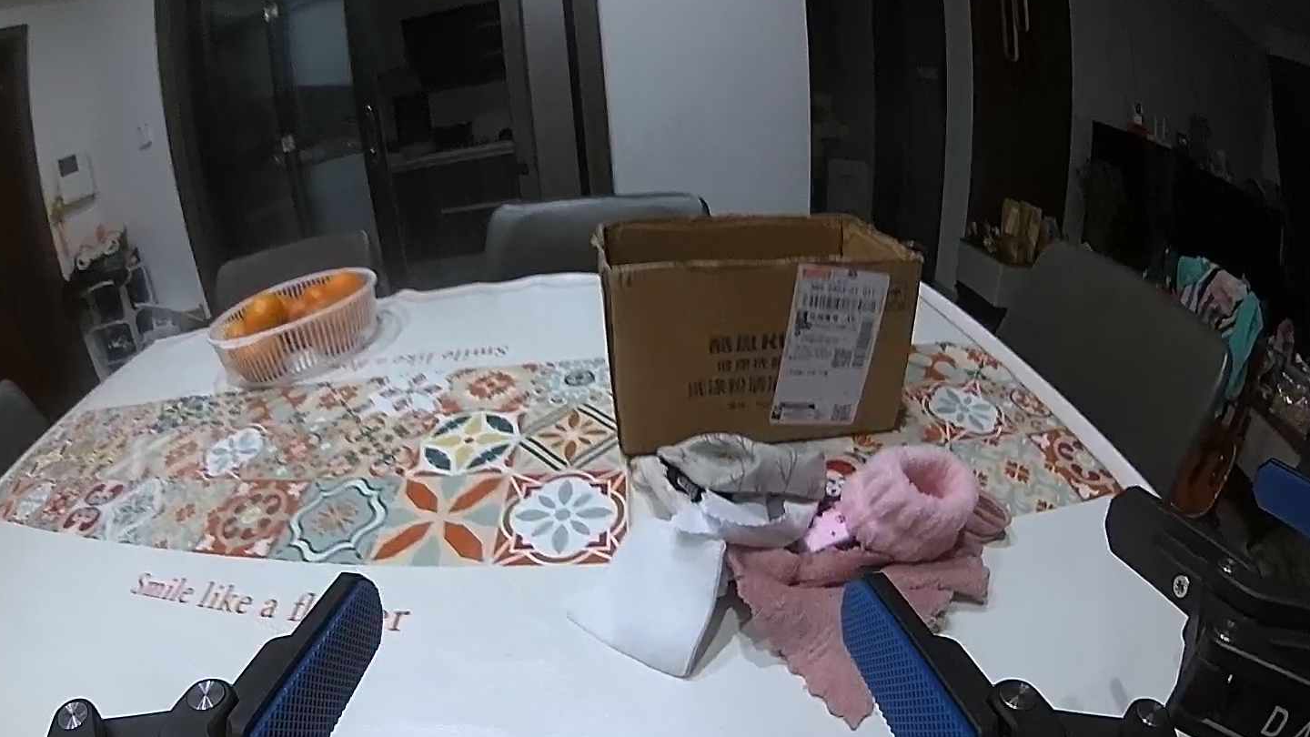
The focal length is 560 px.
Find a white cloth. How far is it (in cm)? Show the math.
Location: (650, 606)
Edges: (623, 652), (674, 523)
Apparent span = √((674 - 623)² + (652 - 523)²) = 139 px
Real span ≈ 7.7 cm
Depth = focal length × real span / apparent span = 560 × 7.7 / 139 = 31.0 cm
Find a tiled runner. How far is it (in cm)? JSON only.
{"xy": [478, 462], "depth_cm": 44.3}
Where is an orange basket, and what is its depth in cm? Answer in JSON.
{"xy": [311, 344], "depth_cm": 61.0}
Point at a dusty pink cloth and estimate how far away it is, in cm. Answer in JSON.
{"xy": [791, 590], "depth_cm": 26.9}
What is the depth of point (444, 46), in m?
2.934
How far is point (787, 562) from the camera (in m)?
0.284
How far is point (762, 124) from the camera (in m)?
1.395
